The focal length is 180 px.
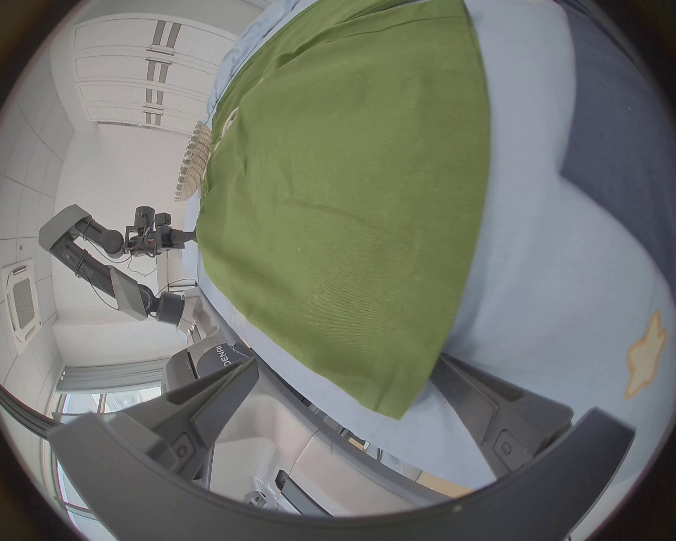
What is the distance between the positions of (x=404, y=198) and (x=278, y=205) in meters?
0.106

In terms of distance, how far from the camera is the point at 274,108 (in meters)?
0.140

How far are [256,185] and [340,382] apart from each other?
0.193 meters

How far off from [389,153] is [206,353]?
290 millimetres

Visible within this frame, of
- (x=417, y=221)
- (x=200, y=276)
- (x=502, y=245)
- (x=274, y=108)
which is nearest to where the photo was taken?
(x=502, y=245)

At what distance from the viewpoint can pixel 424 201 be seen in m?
0.075

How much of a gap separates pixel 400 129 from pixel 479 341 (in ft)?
0.348

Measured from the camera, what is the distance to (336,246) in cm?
10.7

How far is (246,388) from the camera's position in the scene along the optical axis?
7.5cm

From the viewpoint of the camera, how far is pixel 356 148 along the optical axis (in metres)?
0.095

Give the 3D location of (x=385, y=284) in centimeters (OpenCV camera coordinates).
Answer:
(2.4, 0.6, 8.9)

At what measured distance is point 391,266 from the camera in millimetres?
87

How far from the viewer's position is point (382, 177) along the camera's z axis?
3.42 inches

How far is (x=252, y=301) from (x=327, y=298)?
0.287ft

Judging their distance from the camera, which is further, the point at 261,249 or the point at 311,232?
the point at 261,249

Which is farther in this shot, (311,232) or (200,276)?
(200,276)

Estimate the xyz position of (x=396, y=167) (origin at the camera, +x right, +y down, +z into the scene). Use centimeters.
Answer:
(3.0, -5.2, 8.1)

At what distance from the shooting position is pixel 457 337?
0.068 m

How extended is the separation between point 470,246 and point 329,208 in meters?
0.081

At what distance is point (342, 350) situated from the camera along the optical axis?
102mm

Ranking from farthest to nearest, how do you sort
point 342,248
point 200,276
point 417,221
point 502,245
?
1. point 200,276
2. point 342,248
3. point 417,221
4. point 502,245

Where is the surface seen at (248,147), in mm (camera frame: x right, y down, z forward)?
(-106, -149, 179)

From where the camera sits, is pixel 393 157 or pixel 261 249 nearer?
pixel 393 157
